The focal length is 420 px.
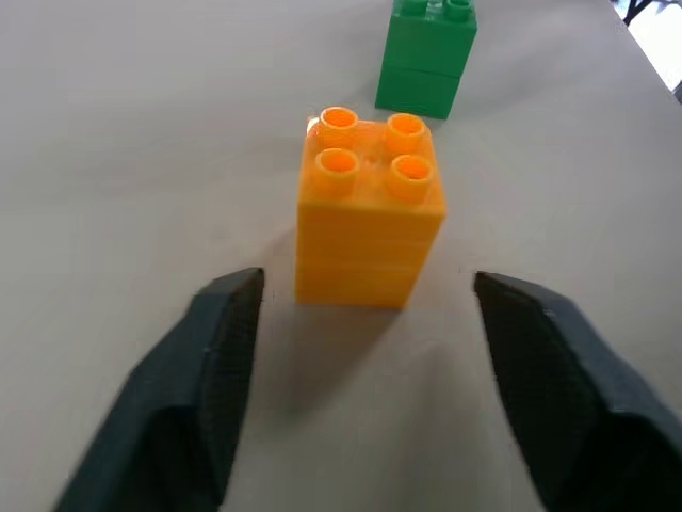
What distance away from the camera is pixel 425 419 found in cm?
9.2

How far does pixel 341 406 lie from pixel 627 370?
0.06 m

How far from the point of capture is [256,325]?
8.5cm

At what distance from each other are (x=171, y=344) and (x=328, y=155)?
4.7 centimetres

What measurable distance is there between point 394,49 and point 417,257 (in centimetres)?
9.7

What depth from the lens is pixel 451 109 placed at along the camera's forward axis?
0.18 m

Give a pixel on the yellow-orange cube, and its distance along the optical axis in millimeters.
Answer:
(369, 218), 88 millimeters

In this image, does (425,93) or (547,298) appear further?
(425,93)

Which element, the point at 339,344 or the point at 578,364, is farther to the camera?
the point at 339,344

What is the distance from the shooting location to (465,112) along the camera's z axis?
0.576 feet

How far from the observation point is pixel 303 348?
0.335ft

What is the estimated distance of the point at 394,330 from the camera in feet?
0.35

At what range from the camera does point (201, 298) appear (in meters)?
0.07

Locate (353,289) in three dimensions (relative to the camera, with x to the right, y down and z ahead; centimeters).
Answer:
(0.3, 0.8, 10.4)

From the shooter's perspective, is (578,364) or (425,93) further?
(425,93)

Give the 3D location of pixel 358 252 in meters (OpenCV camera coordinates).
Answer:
(0.004, -0.001, 0.095)

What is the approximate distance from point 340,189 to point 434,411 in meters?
0.05

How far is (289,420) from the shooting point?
0.09 meters
